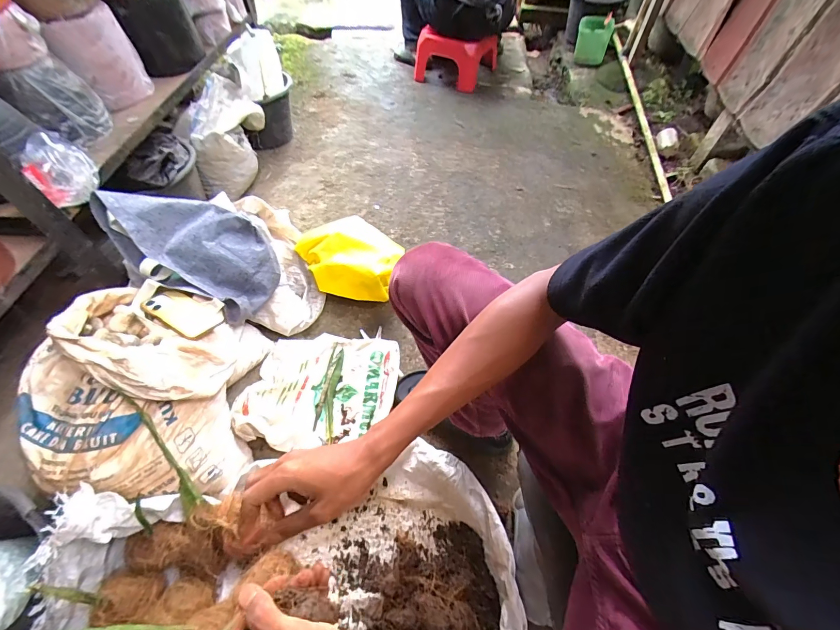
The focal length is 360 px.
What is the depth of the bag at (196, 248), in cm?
88.0
